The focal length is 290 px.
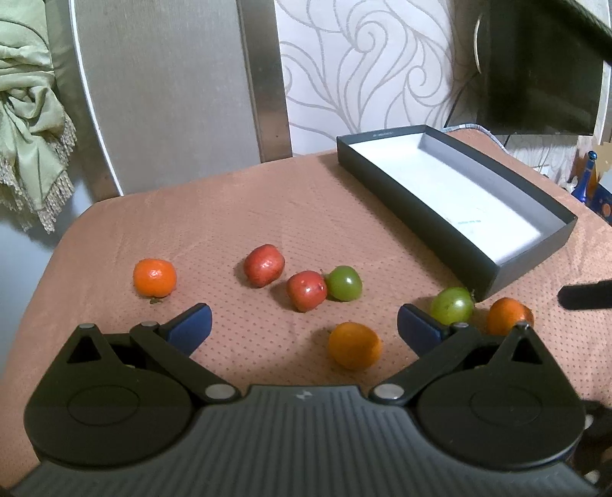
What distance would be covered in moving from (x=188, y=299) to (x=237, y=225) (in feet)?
0.360

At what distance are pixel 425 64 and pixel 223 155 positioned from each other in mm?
481

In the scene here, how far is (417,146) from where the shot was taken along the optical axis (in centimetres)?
44.2

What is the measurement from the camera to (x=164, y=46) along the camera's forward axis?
1.088ft

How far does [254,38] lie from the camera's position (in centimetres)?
36.2

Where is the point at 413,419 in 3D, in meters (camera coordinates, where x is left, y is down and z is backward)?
(-0.023, 0.039, -0.050)

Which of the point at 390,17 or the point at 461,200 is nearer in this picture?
the point at 461,200

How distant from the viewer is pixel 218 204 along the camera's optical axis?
1.177 feet

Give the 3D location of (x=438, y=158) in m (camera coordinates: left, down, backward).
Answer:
(-0.216, -0.135, -0.415)

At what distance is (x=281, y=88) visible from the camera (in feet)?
1.392

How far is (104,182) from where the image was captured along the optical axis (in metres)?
0.422

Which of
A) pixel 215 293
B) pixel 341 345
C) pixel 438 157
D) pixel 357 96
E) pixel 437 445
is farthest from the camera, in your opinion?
pixel 357 96

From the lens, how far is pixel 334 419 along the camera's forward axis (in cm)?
5.2

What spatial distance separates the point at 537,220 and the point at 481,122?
15.93 inches

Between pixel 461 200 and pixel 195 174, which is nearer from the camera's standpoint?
pixel 461 200

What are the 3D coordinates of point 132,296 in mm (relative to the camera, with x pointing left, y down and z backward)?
(171, 55, -242)

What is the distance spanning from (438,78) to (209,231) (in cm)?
60.0

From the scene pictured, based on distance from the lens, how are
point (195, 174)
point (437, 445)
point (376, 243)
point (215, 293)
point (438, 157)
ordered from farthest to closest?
point (195, 174) > point (438, 157) > point (376, 243) > point (215, 293) > point (437, 445)

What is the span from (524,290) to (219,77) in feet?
1.631

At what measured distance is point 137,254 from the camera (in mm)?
294

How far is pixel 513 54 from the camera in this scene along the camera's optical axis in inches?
17.16

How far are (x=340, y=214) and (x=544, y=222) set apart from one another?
258 millimetres

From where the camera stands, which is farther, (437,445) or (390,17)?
(390,17)
